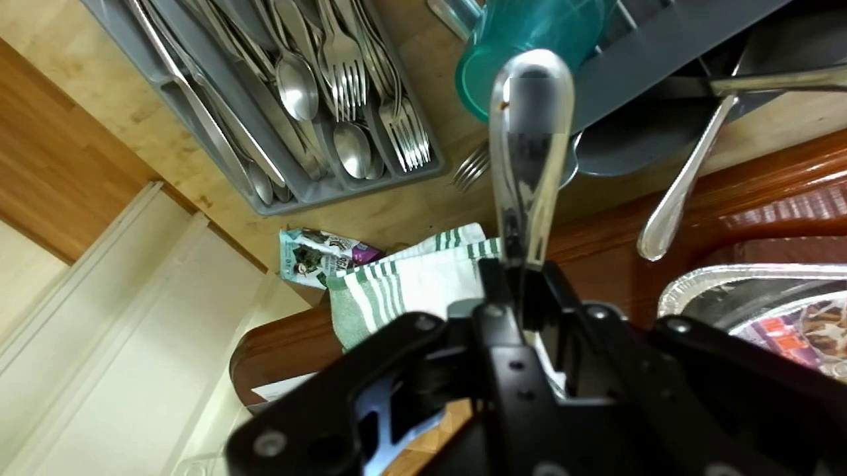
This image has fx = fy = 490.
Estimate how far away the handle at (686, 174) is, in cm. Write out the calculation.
Physical size ≈ 11.3 cm
Edge pixels: (646, 258), (723, 98)
Size in pixels = √((723 - 646)² + (258 - 98)²) = 178 px
Distance from the camera = focal length · physical size / size in pixels = 490 · 11.3 / 178 = 31.1 cm
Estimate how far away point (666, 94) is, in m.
0.338
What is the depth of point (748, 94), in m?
0.306
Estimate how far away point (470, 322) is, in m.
0.130
